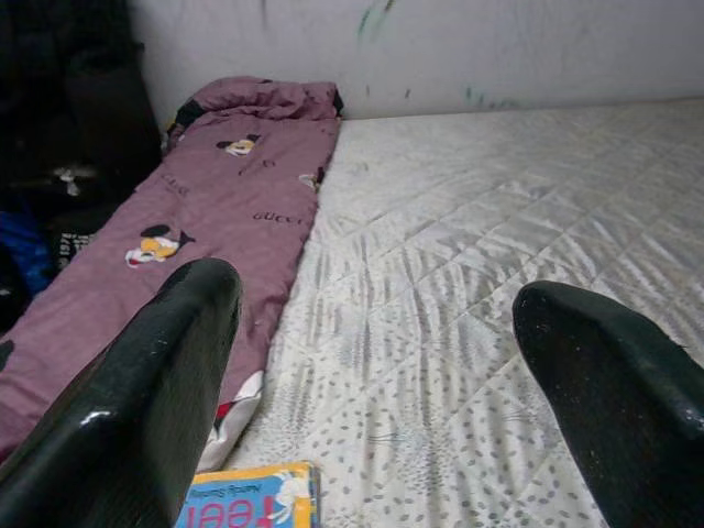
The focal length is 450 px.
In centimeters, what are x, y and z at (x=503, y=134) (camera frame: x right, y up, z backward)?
(39.4, 34.3, -118.7)

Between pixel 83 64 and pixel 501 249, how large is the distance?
3.167 ft

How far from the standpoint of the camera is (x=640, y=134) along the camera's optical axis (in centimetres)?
112.7

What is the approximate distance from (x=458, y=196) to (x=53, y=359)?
732 millimetres

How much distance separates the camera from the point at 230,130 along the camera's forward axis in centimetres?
123.9

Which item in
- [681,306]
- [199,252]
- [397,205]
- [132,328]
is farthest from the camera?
[397,205]

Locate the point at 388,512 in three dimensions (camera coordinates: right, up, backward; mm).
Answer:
(31, -228, -407)

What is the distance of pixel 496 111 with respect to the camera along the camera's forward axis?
1354 millimetres

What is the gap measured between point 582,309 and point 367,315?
0.555 meters

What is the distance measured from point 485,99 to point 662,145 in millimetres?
503

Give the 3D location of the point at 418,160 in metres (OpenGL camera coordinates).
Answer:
(0.153, 0.250, -1.080)

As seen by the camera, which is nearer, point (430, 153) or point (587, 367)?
point (587, 367)

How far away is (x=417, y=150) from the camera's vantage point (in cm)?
113.5

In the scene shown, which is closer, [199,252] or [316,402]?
[316,402]

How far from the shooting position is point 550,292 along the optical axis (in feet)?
0.293

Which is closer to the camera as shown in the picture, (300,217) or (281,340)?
(281,340)

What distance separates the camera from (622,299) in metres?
0.617

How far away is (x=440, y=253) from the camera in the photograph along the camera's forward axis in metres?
0.742

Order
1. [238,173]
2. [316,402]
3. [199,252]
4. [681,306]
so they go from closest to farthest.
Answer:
[316,402] < [681,306] < [199,252] < [238,173]

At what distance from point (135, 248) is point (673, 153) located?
117.4 centimetres

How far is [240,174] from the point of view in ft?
3.319

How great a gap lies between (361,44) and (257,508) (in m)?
1.234

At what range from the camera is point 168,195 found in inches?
37.49
